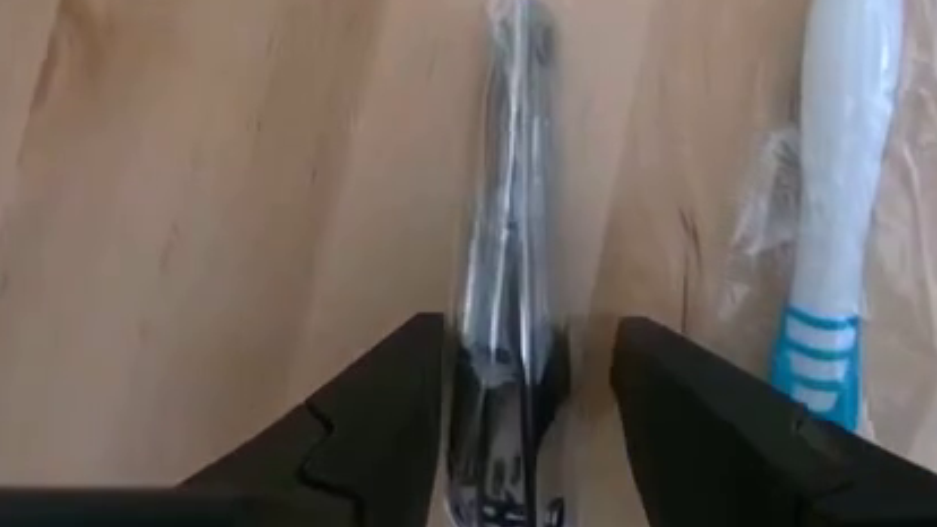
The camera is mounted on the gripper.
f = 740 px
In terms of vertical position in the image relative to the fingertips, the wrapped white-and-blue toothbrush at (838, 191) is further up.
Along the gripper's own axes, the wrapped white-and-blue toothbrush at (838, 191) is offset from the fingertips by 1.7 inches right, 0.8 inches up and 0.3 inches forward.
